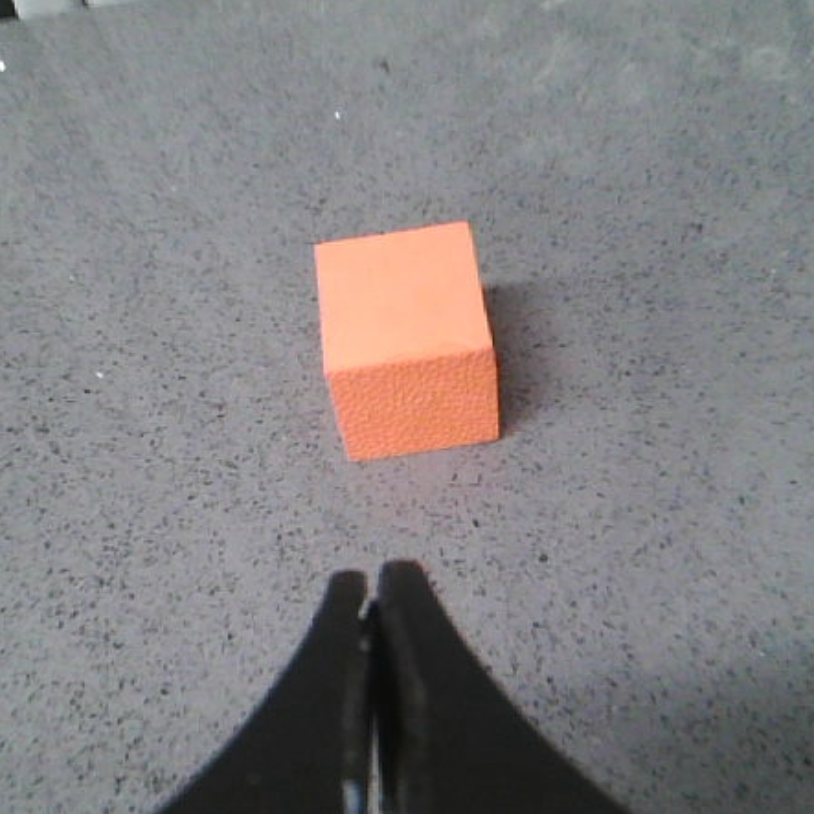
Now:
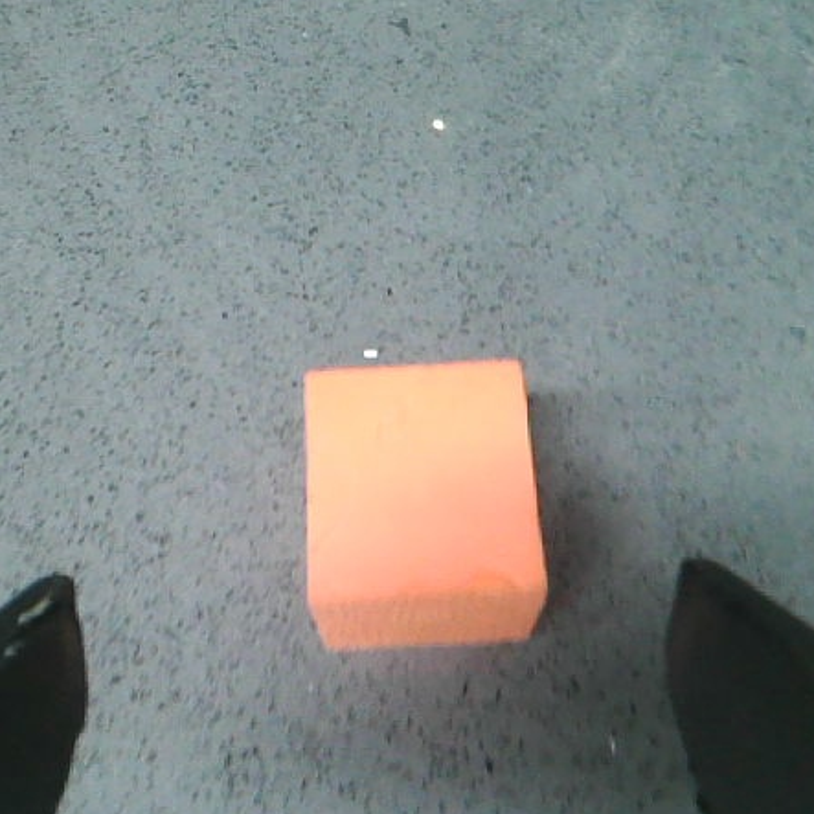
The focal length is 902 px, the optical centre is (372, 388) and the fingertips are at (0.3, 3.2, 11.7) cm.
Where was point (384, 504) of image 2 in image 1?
[374, 312]
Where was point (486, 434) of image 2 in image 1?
[444, 264]
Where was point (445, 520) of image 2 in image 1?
[418, 316]
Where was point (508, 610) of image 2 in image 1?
[471, 384]
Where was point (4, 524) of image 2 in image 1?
[101, 408]
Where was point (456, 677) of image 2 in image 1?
[447, 470]
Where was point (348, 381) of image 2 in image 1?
[344, 246]
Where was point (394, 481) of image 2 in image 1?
[381, 299]
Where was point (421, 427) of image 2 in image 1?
[398, 266]
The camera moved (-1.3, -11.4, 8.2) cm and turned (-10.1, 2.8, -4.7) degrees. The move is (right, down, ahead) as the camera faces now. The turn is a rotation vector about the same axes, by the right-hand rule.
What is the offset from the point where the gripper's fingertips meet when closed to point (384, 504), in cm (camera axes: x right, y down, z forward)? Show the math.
Same point in image 1: (374, 312)
Lens distortion: small
With the camera's turn undone = (374, 312) rotated by (10.1, -2.8, 4.7) degrees = (342, 146)
Disparity in y = 146 - 504 = -358 px
Pixels from centre = 146 - 388 = -242 px
Depth = (focal length · move down - pixels from centre · move ahead) / disparity = (902 · (-11.4) - (-242) · 8.2) / (-358) = (-10282.8 - (-1984.4)) / (-358) = -8298.4 / (-358) = 23.2 cm
Right of the camera = (x - centre x) · depth / focal length = (384 - 372) · 23.2 / 902 = 0.3 cm
Down from the camera = (y - centre y) · depth / focal length = (504 - 388) · 23.2 / 902 = 3.0 cm
From the fingertips = (right, down, depth) - fingertips = (0.3, 3.0, 23.2) - (0.3, 3.2, 11.7) = (0.0, -0.2, 11.5) cm
Would closing now pinch that exact spot? no
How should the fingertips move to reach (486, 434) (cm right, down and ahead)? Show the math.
Same point in image 1: (444, 264)
Lens distortion: small
With the camera's turn undone = (444, 264) rotated by (10.1, -2.8, 4.7) degrees = (419, 102)
Disparity in y = 102 - 434 = -332 px
Pixels from centre = 102 - 388 = -286 px
Depth = (focal length · move down - pixels from centre · move ahead) / disparity = (902 · (-11.4) - (-286) · 8.2) / (-332) = (-10282.8 - (-2345.2)) / (-332) = -7937.6 / (-332) = 23.9 cm
Right of the camera = (x - centre x) · depth / focal length = (486 - 372) · 23.9 / 902 = 3.0 cm
Down from the camera = (y - centre y) · depth / focal length = (434 - 388) · 23.9 / 902 = 1.2 cm
From the fingertips = (right, down, depth) - fingertips = (3.0, 1.2, 23.9) - (0.3, 3.2, 11.7) = (2.7, -2.0, 12.2) cm
Would closing now pinch that exact spot? no
